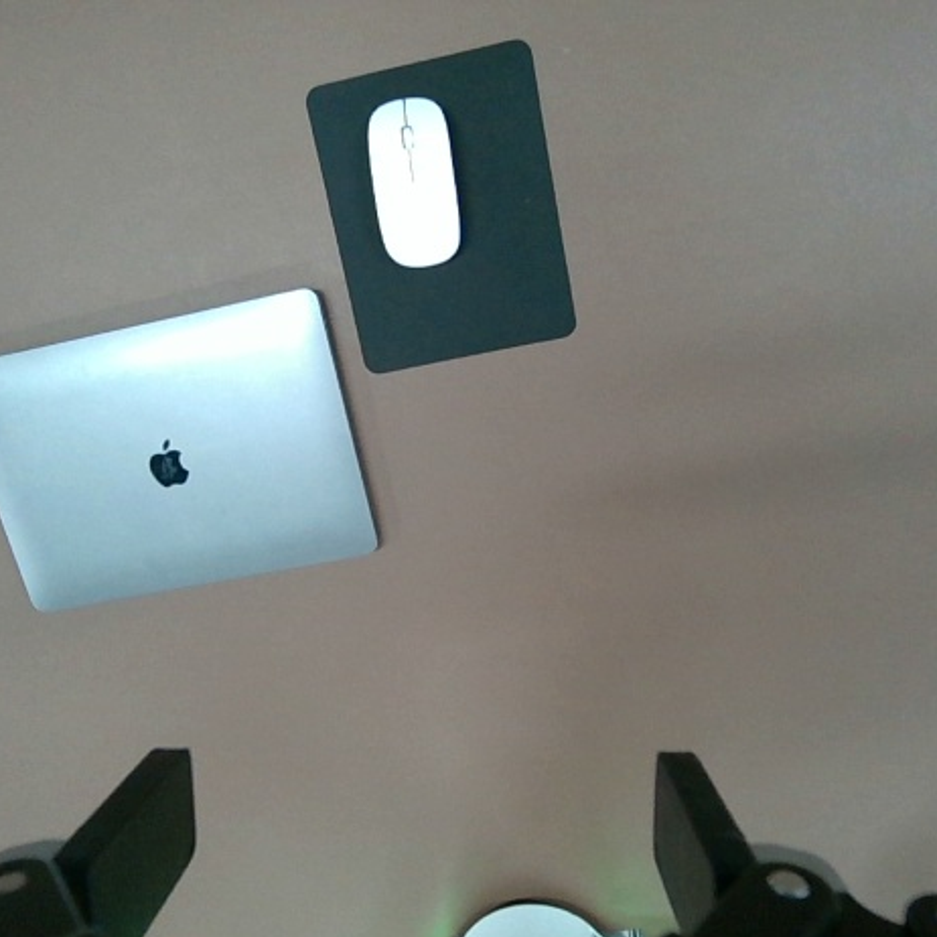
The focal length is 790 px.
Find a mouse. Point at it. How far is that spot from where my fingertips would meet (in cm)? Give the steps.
Where the fingertips would meet: at (423, 792), depth ≈ 16.4 cm
Mouse: at (410, 151), depth ≈ 55.0 cm
Ahead = object depth - fingertip depth = 55.0 - 16.4 = 38.6 cm
Right of the fingertips ≈ -3.3 cm
Down from the fingertips ≈ -30.4 cm
Straight-line distance = √(ahead² + right² + down²) = √(38.6² + (-3.3)² + (-30.4)²) = 49.2 cm
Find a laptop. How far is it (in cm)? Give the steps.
Location: (167, 455)
Edges: (135, 328), (192, 585)
Size in pixels = √((192 - 135)² + (585 - 328)²) = 263 px
True size ≈ 21.2 cm
Depth = focal length × true size / size in pixels = 790 × 21.2 / 263 = 63.7 cm
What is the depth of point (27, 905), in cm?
10.0
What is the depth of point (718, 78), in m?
0.55
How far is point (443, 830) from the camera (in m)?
0.71
